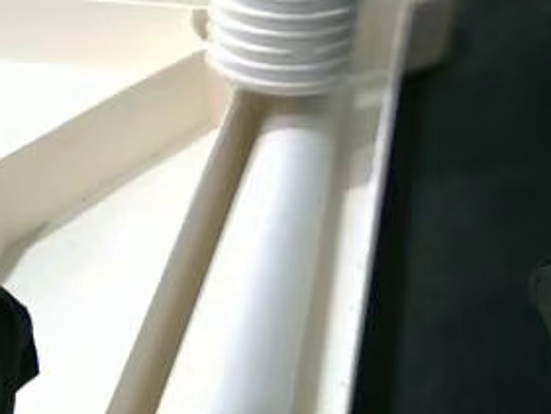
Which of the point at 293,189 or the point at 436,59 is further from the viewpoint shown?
the point at 436,59

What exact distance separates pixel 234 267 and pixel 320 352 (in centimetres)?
3.2

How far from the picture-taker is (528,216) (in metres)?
0.26

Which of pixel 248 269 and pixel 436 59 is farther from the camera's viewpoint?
pixel 436 59

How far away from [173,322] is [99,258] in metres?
0.04

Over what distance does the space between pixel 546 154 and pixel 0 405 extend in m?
0.23

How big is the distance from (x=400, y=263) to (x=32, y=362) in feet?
0.52

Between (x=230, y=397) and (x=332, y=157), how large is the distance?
0.312ft

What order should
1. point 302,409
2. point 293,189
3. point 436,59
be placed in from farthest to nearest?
1. point 436,59
2. point 293,189
3. point 302,409

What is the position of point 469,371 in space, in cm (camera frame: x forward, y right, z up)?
(21.3, 5.1, -4.3)

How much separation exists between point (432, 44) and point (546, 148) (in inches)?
2.50

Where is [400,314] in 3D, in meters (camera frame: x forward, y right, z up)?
(0.227, 0.035, -0.030)

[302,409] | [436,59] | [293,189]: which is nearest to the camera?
[302,409]

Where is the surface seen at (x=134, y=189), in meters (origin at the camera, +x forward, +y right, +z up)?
(0.261, -0.047, 0.006)

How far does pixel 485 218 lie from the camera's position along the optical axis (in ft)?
0.84

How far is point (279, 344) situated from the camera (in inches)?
7.44

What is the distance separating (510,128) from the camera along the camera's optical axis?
0.955 ft

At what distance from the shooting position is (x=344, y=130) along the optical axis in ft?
0.86

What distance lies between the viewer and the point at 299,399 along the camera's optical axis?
0.19 metres

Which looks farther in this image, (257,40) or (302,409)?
(257,40)

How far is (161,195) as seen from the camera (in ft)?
0.84

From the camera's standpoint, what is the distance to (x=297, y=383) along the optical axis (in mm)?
192

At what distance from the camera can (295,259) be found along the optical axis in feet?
0.69
